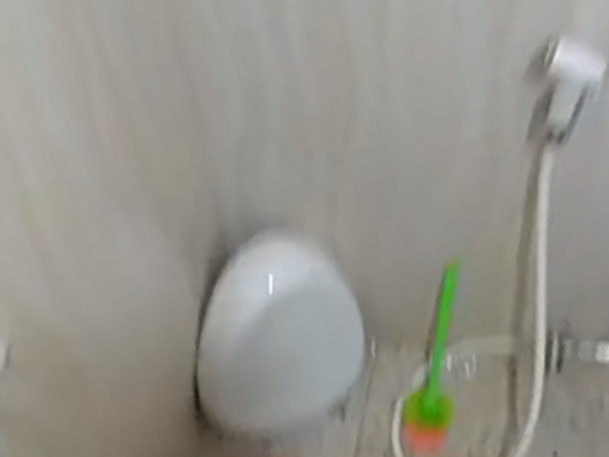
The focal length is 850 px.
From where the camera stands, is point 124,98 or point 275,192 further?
point 275,192

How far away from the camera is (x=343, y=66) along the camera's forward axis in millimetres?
1017

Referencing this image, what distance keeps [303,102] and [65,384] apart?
460mm

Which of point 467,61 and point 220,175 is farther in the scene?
point 220,175

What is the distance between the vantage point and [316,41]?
3.250 ft

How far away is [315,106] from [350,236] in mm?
262

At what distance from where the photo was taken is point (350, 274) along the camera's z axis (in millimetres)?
1329

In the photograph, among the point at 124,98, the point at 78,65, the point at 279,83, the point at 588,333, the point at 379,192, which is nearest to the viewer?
the point at 78,65

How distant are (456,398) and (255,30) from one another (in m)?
0.710

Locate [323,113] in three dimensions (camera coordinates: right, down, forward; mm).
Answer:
(25, -148, 1093)

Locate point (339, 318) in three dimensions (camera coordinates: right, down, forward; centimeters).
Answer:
(5.6, 14.5, 136.4)

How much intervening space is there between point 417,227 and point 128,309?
1.513 feet

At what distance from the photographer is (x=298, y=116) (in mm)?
1101

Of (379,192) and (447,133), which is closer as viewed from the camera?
(447,133)

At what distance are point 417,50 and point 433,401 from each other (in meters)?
0.645

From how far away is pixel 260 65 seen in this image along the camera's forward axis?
103.9 cm

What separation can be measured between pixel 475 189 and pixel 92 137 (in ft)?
1.820

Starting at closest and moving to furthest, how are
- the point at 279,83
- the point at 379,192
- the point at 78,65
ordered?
1. the point at 78,65
2. the point at 279,83
3. the point at 379,192

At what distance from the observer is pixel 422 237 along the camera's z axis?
4.106 feet

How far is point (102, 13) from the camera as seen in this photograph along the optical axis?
78.2 centimetres

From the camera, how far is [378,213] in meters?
1.234

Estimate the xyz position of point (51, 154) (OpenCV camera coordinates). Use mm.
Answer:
(-218, -64, 731)

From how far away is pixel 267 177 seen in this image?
1.197 meters
